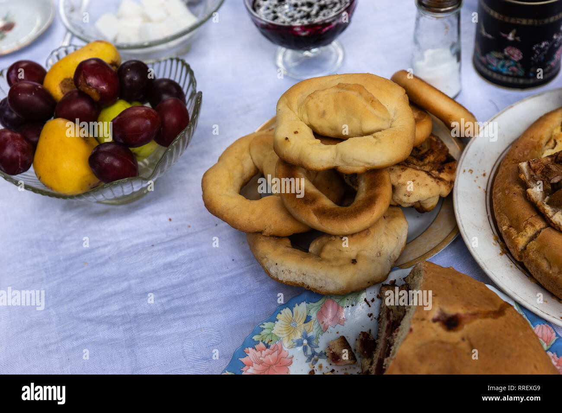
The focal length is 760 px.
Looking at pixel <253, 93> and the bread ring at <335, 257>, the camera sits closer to the bread ring at <335, 257>.
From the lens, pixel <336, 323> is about 21.7 inches away.
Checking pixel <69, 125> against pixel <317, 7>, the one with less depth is pixel <69, 125>.
